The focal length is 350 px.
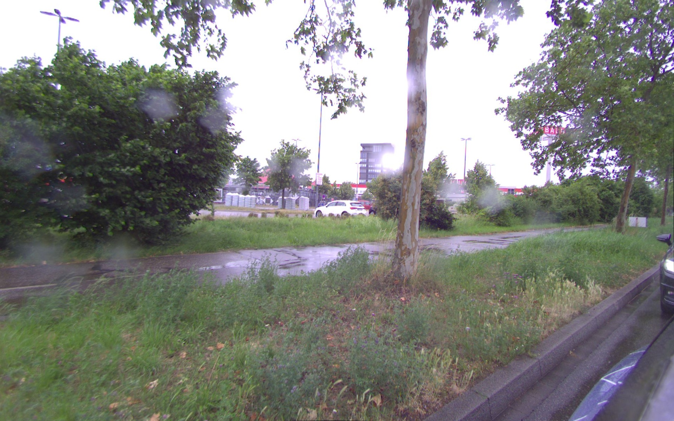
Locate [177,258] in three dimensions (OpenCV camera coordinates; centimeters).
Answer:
(-361, 116, 813)

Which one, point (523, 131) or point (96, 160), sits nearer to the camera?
point (96, 160)

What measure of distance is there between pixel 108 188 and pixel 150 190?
92 centimetres

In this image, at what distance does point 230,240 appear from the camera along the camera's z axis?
10671 millimetres

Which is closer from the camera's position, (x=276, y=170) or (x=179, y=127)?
(x=179, y=127)

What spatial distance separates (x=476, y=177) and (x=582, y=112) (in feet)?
83.2

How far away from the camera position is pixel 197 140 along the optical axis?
853 cm

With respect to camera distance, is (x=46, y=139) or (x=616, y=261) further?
(x=46, y=139)

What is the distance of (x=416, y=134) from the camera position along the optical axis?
4964 millimetres

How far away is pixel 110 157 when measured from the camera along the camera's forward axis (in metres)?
7.78

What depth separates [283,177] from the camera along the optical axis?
3671 centimetres

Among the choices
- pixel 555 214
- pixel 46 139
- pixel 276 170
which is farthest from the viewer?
pixel 276 170

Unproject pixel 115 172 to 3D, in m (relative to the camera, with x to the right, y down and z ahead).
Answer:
(-4.95, -0.74, 7.93)

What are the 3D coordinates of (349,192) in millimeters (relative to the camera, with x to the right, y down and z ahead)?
(3830, -3117, 78666)

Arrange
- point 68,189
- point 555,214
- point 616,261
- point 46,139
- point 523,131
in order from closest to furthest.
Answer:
1. point 616,261
2. point 68,189
3. point 46,139
4. point 523,131
5. point 555,214

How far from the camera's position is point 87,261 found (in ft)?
24.4

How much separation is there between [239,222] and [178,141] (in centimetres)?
734

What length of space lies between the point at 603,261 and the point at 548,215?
21.6 m

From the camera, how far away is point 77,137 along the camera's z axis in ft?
26.3

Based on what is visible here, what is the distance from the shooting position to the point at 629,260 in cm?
867

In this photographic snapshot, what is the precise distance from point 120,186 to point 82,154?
3.22 ft

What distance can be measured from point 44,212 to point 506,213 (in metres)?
23.8

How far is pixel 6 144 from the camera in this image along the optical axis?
293 inches
